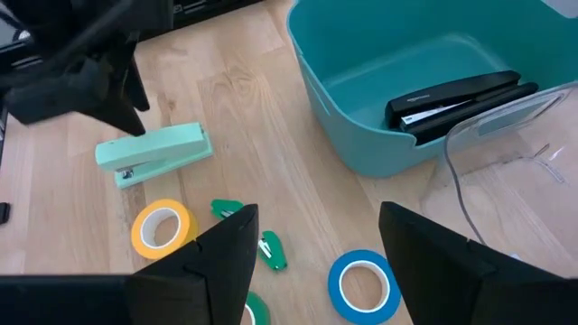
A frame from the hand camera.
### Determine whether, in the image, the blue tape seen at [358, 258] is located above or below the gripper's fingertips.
Below.

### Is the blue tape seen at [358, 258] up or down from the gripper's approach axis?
down

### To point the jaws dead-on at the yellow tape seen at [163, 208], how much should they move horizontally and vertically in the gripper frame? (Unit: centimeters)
left: 14.4; down: 9.6

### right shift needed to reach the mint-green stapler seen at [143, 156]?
No.

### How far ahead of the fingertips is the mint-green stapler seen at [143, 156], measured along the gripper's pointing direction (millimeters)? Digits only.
205

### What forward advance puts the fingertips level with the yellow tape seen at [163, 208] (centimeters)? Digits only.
17.5

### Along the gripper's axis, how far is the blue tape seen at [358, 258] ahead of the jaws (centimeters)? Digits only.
12.1

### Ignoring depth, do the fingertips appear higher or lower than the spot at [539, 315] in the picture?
Higher.

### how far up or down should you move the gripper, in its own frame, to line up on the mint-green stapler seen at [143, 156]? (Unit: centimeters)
down: 4.8

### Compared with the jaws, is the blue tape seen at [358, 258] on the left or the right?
right

